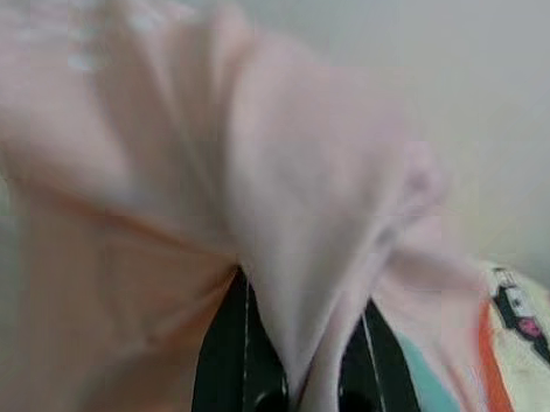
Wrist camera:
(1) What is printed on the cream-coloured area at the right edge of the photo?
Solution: It has a black, white and pink cartoon-like design.
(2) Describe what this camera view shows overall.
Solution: A pair of dark gripper fingers at the bottom of the view is pinching a pale pink cloth, which bunches up into folds and fills much of the picture. The background is a plain pale grey surface, and a colourful printed material shows at the lower right. The image is rather blurry.
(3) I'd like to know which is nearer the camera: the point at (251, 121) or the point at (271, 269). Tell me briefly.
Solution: The point at (271, 269), it seems.
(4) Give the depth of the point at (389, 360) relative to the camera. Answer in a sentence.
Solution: That's 0.072 m.
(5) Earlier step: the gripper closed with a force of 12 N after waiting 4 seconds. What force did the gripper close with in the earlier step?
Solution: 12 N
